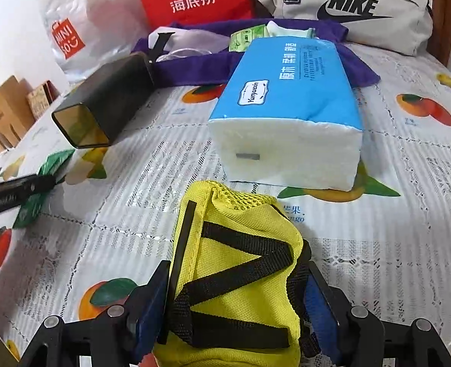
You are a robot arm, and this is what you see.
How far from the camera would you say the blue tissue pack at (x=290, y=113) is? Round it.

5 inches

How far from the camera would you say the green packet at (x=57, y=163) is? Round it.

9 inches

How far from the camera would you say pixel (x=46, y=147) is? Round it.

12 inches

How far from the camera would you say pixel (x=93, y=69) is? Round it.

18 inches

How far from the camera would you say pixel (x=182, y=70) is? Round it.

11 inches

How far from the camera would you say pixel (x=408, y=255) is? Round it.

4 inches

